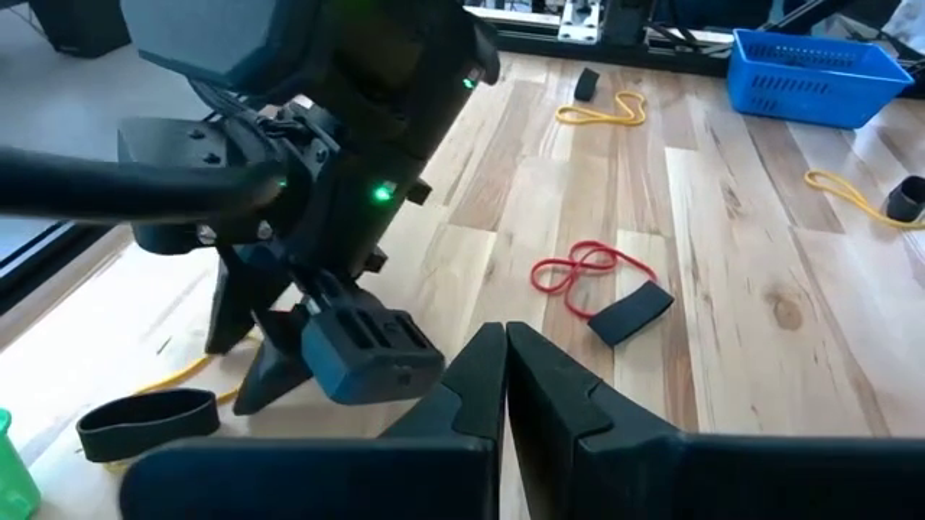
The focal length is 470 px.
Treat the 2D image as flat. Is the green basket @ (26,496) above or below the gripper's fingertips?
below

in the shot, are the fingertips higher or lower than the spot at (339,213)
lower

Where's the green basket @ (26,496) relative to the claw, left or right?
left

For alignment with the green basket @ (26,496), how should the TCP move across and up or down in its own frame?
19.6 centimetres to the left and 10.5 centimetres down

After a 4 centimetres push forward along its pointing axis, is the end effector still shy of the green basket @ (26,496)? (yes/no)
yes

